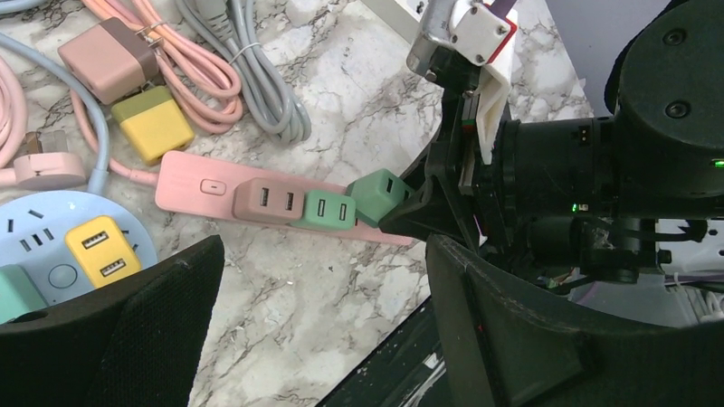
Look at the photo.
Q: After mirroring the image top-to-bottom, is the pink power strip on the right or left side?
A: left
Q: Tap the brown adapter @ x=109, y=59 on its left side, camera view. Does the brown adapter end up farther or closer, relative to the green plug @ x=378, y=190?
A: closer
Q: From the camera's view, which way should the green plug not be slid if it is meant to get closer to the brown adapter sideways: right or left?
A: right
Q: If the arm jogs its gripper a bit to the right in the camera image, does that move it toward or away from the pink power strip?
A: away from
